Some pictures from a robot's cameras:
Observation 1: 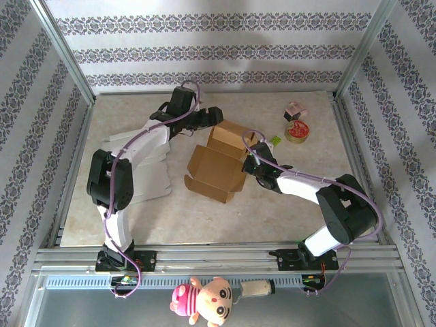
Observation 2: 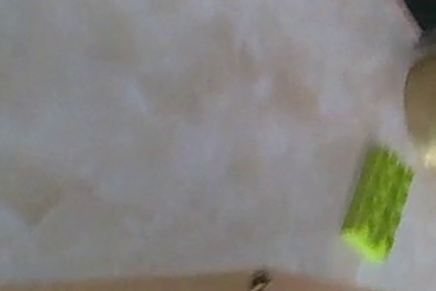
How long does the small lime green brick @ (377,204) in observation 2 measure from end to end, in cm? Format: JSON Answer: {"result_cm": 6.7}
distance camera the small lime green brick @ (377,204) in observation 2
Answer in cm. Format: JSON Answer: {"result_cm": 38.7}
